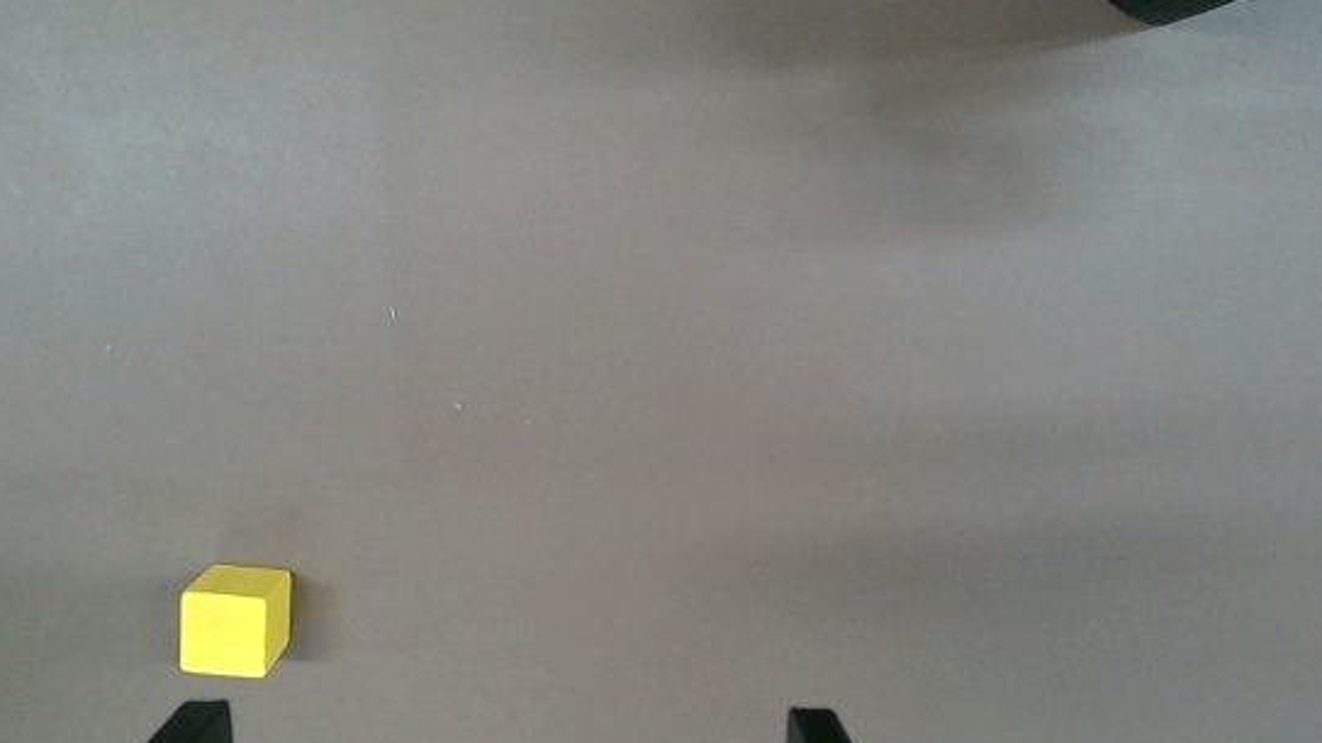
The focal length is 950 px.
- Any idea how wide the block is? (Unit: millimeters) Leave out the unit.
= 59
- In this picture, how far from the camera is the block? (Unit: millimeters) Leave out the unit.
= 534
